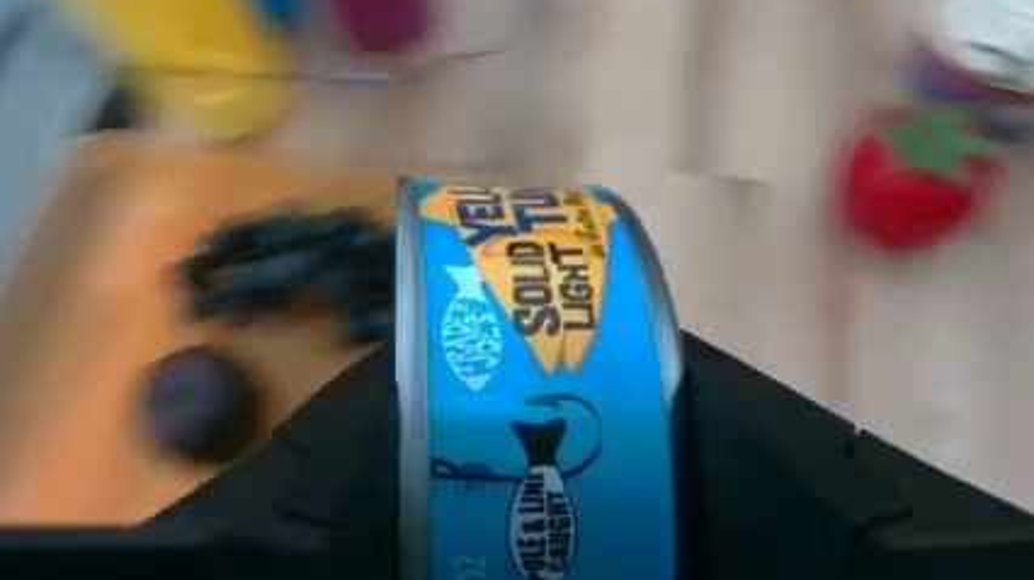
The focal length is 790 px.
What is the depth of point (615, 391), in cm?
8.7
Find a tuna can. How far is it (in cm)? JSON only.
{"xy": [540, 340], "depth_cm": 8.8}
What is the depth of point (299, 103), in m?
0.46
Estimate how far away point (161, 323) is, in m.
0.40
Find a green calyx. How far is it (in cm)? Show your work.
Position in the image: (933, 139)
Edges: (908, 114), (969, 176)
Apparent size = √((969 − 908)² + (176 − 114)²) = 87 px
Physical size ≈ 3.5 cm
Depth = focal length × physical size ÷ apparent size = 790 × 3.5 ÷ 87 = 31.8 cm
